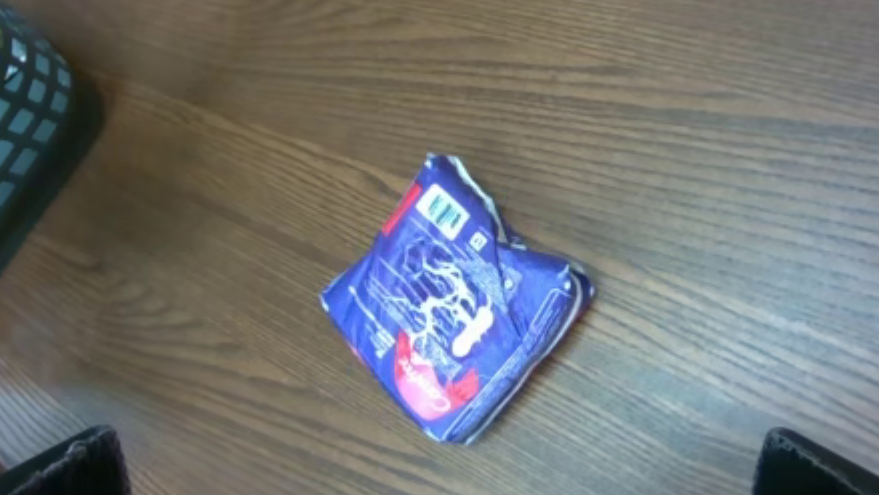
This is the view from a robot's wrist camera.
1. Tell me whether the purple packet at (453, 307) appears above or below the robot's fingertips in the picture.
Above
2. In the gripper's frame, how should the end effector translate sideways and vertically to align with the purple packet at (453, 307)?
Right: 0.8 centimetres; down: 12.3 centimetres
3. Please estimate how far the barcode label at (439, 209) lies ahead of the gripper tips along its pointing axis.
28.4 centimetres
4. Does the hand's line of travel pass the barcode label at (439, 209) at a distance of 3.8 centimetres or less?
No
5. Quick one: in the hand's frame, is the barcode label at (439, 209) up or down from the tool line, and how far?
Down: 8.1 centimetres
